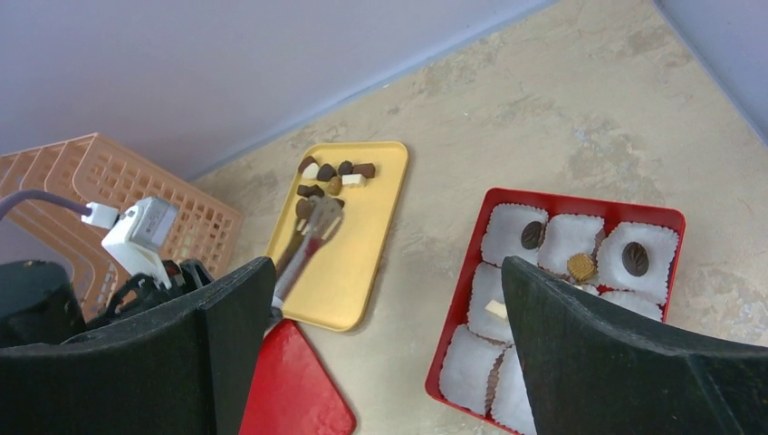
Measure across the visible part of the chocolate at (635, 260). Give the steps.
True size ≈ 3.6 cm
Edges: (635, 242), (635, 275)
Size in the image = 275 − 242 = 33 px
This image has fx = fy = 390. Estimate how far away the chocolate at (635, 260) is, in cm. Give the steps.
Distance from the camera = focal length × true size ÷ size in the image = 390 × 3.6 ÷ 33 = 42.5 cm
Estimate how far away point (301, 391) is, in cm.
54.1
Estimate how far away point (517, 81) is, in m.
0.590
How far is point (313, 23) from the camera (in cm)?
64.1
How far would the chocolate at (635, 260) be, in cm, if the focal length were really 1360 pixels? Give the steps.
Distance from the camera = focal length × true size ÷ size in the image = 1360 × 3.6 ÷ 33 = 148.4 cm
